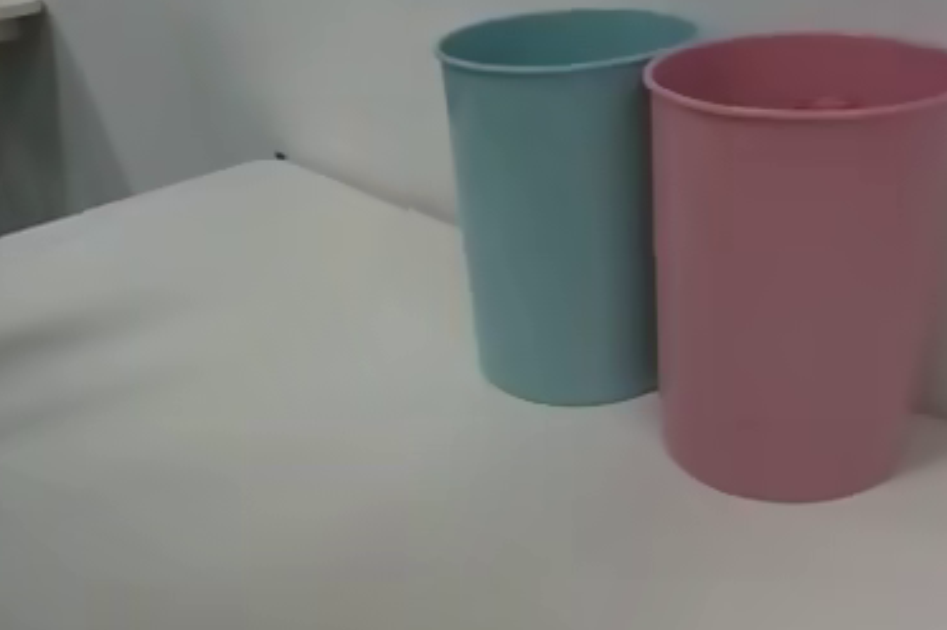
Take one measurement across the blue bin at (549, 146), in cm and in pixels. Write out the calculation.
True size ≈ 26.3 cm
Opposite edges: (566, 11), (566, 402)
Apparent size = 402 - 11 = 391 px
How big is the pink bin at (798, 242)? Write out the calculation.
True size ≈ 26.5 cm
Opposite edges: (811, 34), (811, 499)
Apparent size = 499 - 34 = 465 px
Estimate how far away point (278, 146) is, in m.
1.19
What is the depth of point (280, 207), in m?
1.04
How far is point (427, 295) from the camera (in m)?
0.82
